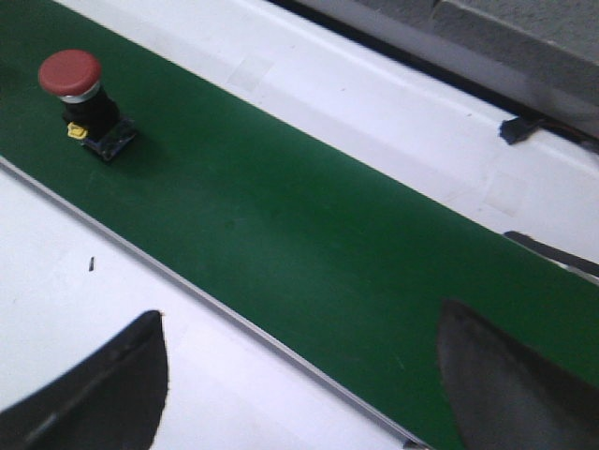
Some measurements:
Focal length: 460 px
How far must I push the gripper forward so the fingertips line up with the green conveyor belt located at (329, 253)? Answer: 192 mm
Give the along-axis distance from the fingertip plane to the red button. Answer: 215 mm
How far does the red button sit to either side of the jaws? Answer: Left 148 mm
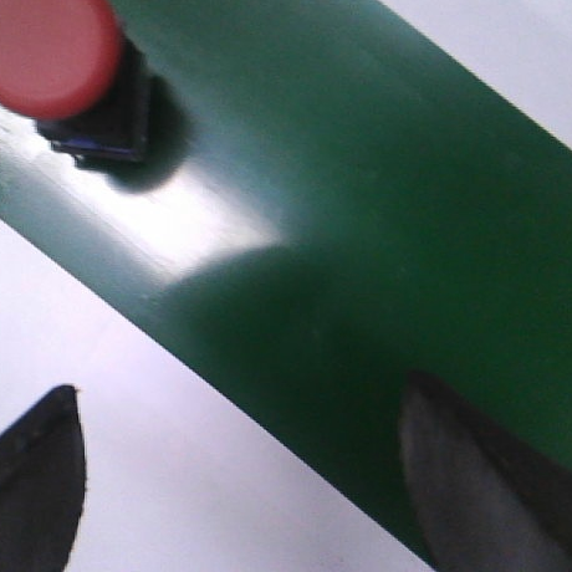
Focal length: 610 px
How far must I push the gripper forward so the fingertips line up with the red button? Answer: 65 mm
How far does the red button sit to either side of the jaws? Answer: Left 50 mm
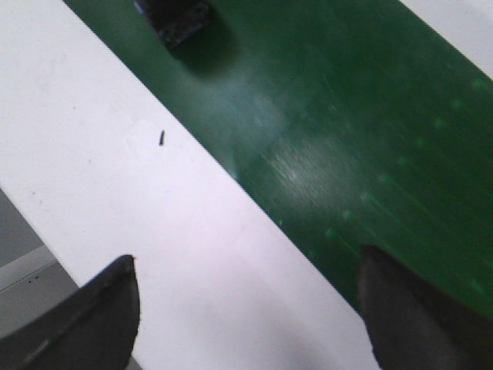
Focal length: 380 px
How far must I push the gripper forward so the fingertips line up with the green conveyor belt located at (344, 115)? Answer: 131 mm
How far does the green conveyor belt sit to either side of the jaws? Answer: Right 60 mm
